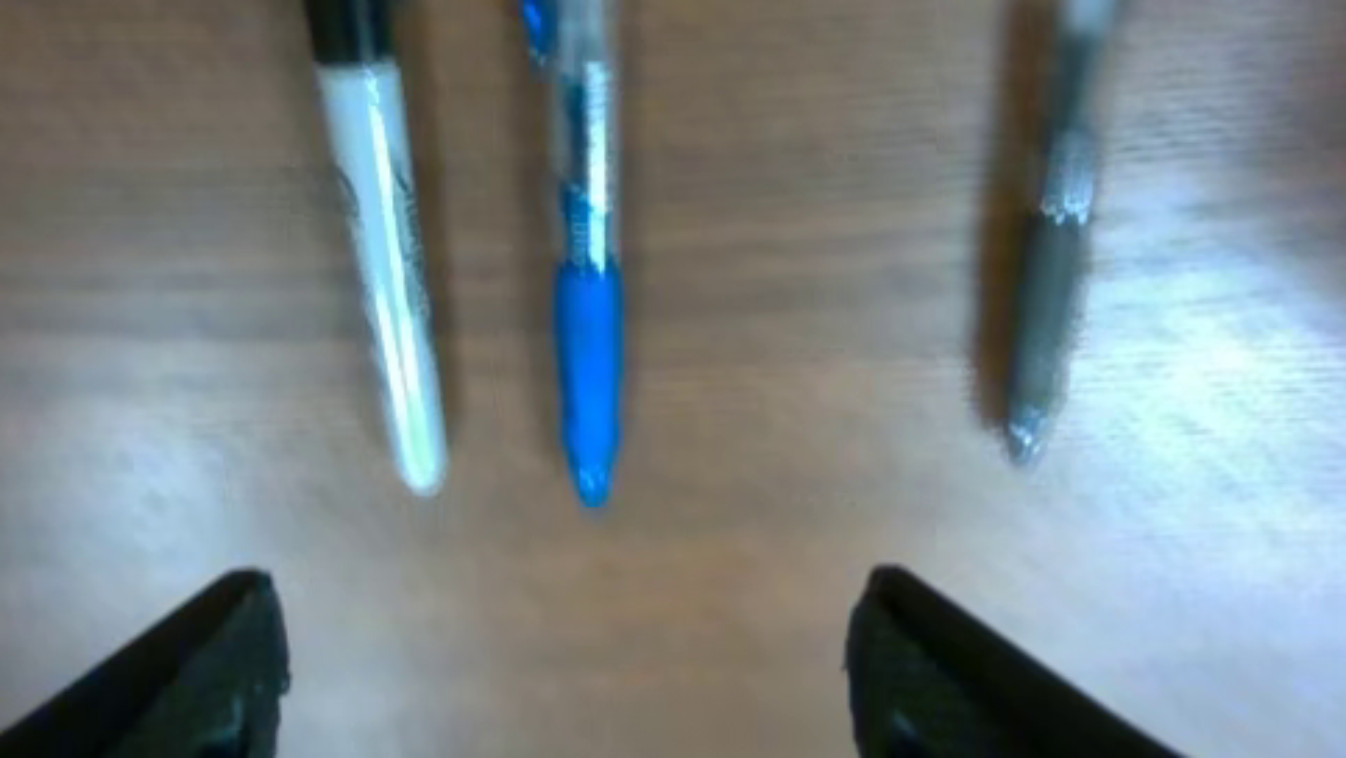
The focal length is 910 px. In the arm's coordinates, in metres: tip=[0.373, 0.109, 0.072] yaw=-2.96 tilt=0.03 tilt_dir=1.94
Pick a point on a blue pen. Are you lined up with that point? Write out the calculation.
Blue pen: at (578, 213)
Spot straight below the gripper: (574, 299)
Offset right in the picture ≈ 0.000 m
Offset up in the picture ≈ 0.016 m
Picture right, in the arm's axes = (cos(yaw), sin(yaw)) = (cos(-2.96), sin(-2.96)) = (-0.984, -0.181)
Picture up, in the arm's axes = (-sin(yaw), cos(yaw)) = (0.181, -0.984)
Move = offset right * picture right + offset up * picture up = 0.000 * (-0.984, -0.181) + 0.016 * (0.181, -0.984) = (0.003, -0.016) m
Goal = tip + move = (0.373, 0.109) + (0.003, -0.016) = (0.376, 0.093) m
Distance to move = sqrt(0.003^2 + (-0.016)^2) = 0.016 m
Lined up (within 0.02 m)? 0.016 < 0.02, so yes
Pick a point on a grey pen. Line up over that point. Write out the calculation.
Grey pen: at (1060, 185)
Spot straight below the gripper: (574, 299)
Offset right in the picture ≈ 0.082 m
Offset up in the picture ≈ 0.022 m
Picture right, in the arm's axes = (cos(yaw), sin(yaw)) = (cos(-2.96), sin(-2.96)) = (-0.984, -0.181)
Picture up, in the arm's axes = (-sin(yaw), cos(yaw)) = (0.181, -0.984)
Move = offset right * picture right + offset up * picture up = 0.082 * (-0.984, -0.181) + 0.022 * (0.181, -0.984) = (-0.077, -0.036) m
Goal = tip + move = (0.373, 0.109) + (-0.077, -0.036) = (0.296, 0.073) m
Distance to move = sqrt((-0.077)^2 + (-0.036)^2) = 0.085 m
Lined up before the move (within 0.02 m)? 0.085 >= 0.02, so no
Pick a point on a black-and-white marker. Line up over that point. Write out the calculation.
Black-and-white marker: at (372, 185)
Spot straight below the gripper: (574, 299)
Offset right in the picture ≈ -0.033 m
Offset up in the picture ≈ 0.022 m
Picture right, in the arm's axes = (cos(yaw), sin(yaw)) = (cos(-2.96), sin(-2.96)) = (-0.984, -0.181)
Picture up, in the arm's axes = (-sin(yaw), cos(yaw)) = (0.181, -0.984)
Move = offset right * picture right + offset up * picture up = -0.033 * (-0.984, -0.181) + 0.022 * (0.181, -0.984) = (0.036, -0.016) m
Goal = tip + move = (0.373, 0.109) + (0.036, -0.016) = (0.409, 0.093) m
Distance to move = sqrt(0.036^2 + (-0.016)^2) = 0.039 m
Lined up before the move (within 0.02 m)? 0.039 >= 0.02, so no
